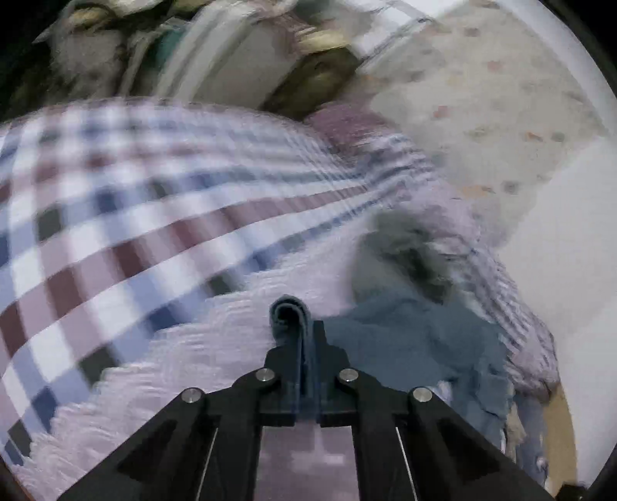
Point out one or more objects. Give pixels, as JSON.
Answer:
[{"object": "cuff", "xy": [289, 312]}]

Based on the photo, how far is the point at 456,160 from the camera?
0.975 metres

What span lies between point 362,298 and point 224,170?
19.9 cm

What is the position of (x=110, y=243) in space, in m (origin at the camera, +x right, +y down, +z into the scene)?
(-0.121, -0.015, 0.112)

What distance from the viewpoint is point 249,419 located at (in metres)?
0.055

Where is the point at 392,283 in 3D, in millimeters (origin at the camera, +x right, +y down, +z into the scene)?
(112, 20, 286)

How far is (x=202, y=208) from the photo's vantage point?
181 mm

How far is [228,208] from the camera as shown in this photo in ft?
0.666

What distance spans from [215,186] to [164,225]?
78mm

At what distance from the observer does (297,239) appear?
25.3cm

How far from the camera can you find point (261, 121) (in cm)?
41.4

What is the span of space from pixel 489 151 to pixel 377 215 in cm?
100.6

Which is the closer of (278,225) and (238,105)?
(278,225)

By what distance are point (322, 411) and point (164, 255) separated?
0.438ft

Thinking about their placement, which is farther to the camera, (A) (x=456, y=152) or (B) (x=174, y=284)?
(A) (x=456, y=152)

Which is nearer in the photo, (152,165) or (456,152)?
(152,165)

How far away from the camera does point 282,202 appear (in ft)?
0.927

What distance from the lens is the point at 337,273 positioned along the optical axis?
0.887 feet
